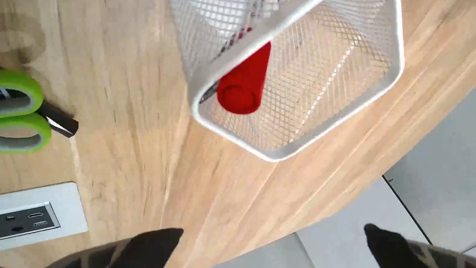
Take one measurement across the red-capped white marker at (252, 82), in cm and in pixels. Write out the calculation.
Real size ≈ 1.5 cm
Edges: (238, 64), (262, 96)
Size in the image = √((262 − 238)² + (96 − 64)²) = 40 px
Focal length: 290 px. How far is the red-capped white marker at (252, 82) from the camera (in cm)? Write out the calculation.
Depth = focal length × real size / size in the image = 290 × 1.5 / 40 = 10.9 cm
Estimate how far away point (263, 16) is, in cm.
10.5
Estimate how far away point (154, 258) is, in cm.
9.3
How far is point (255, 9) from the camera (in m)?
0.109
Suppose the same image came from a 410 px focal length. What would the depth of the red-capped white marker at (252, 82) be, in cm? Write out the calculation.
Depth = focal length × real size / size in the image = 410 × 1.5 / 40 = 15.4 cm
